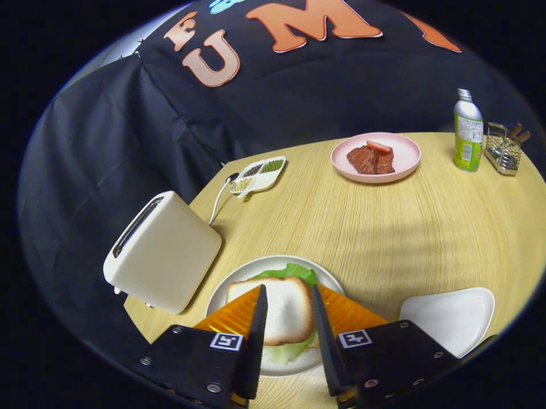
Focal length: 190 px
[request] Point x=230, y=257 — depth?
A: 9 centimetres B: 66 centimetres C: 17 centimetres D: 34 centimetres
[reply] D: 34 centimetres
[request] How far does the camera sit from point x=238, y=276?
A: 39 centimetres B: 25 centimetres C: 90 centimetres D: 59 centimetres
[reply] B: 25 centimetres
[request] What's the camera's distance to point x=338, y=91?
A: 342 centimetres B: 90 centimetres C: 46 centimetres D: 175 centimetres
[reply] C: 46 centimetres
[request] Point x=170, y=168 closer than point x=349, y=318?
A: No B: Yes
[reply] A: No
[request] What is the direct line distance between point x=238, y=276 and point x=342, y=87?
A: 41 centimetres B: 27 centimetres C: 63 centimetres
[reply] C: 63 centimetres
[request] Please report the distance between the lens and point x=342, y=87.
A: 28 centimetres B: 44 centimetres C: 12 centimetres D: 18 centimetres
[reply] B: 44 centimetres
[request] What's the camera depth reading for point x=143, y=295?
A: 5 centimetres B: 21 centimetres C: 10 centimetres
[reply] B: 21 centimetres
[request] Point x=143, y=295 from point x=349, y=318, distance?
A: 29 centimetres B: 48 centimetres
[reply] A: 29 centimetres
